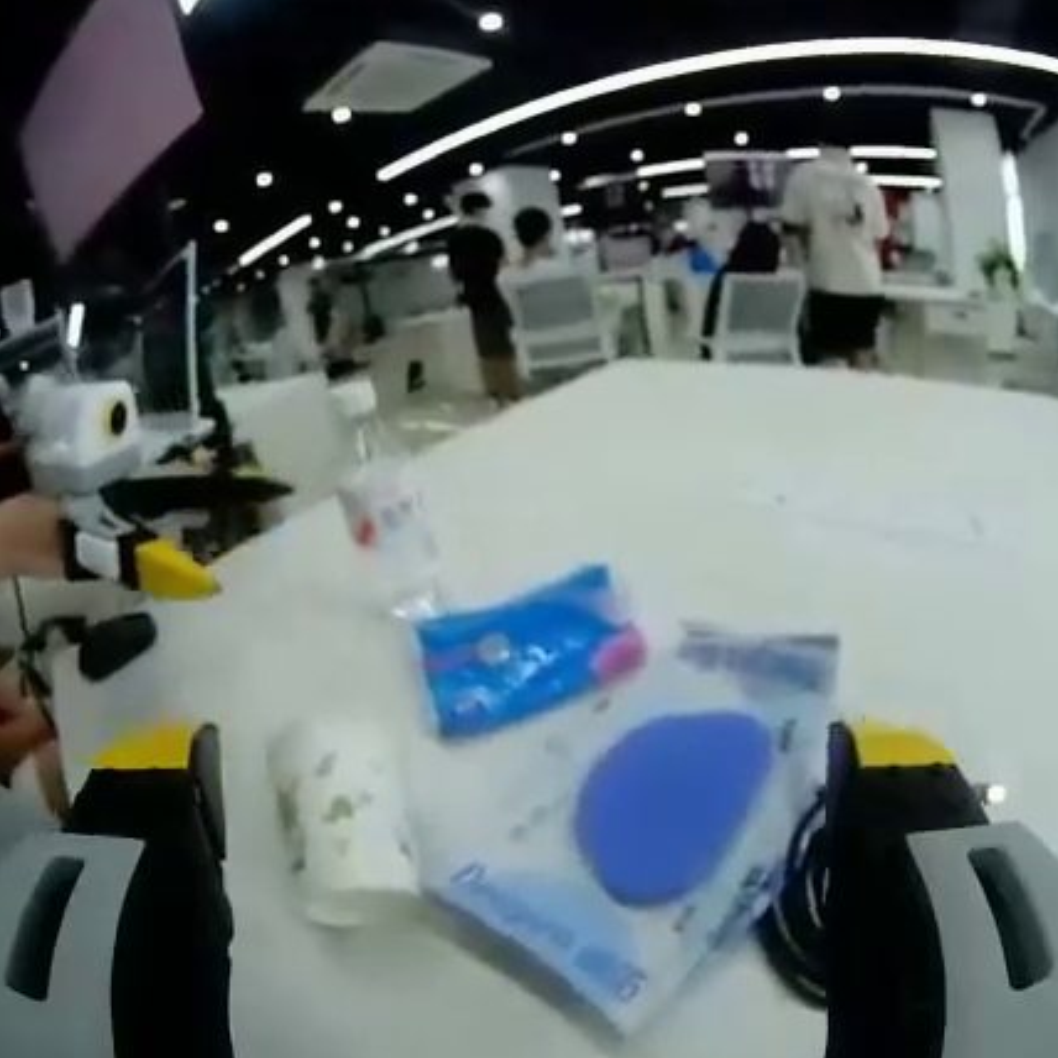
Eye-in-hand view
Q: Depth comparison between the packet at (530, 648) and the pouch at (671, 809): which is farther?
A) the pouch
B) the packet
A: B
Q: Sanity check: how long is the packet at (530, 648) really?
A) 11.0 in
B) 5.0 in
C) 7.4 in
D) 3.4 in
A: B
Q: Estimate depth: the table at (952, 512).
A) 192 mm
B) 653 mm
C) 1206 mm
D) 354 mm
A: D
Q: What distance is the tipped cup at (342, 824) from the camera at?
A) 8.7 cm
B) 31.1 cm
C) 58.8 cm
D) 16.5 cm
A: D
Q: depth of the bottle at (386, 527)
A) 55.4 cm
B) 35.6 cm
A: B
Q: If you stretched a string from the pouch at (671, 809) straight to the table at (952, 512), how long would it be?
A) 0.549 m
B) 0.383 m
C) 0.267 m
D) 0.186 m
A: B
